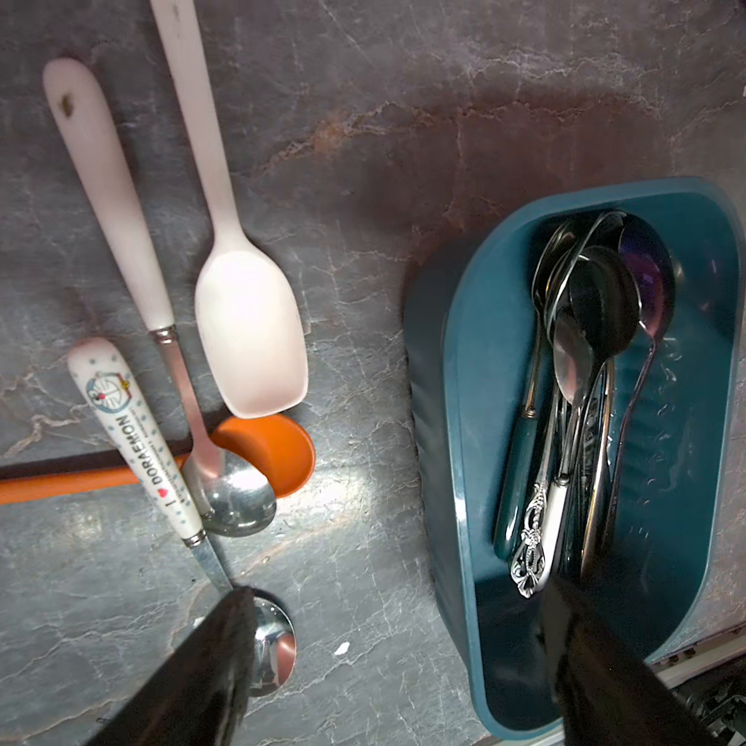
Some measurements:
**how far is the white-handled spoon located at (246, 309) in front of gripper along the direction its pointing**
3.8 inches.

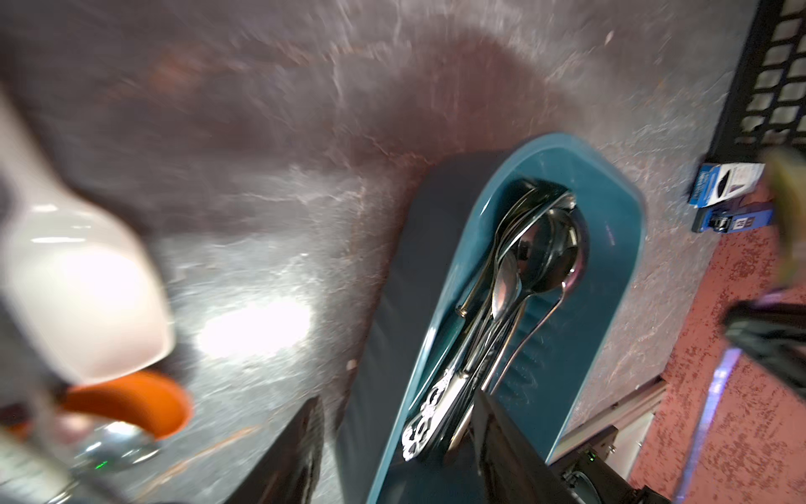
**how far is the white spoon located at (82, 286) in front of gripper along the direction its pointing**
0.9 inches.

